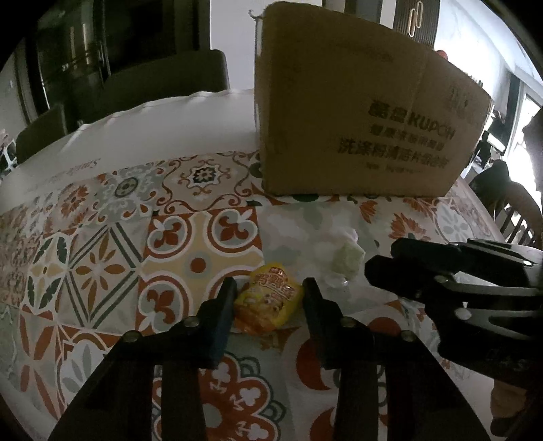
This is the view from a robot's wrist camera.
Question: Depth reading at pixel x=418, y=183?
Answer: I'd estimate 6.8 in.

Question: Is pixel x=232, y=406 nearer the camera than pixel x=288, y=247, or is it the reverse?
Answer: The nearer one is pixel x=232, y=406.

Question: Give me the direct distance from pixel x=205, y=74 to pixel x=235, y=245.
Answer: My estimate is 19.0 in.

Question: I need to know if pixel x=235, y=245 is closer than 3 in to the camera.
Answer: No.

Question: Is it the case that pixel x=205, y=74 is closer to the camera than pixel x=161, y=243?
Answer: No.

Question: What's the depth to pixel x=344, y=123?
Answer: The depth is 4.8 in.

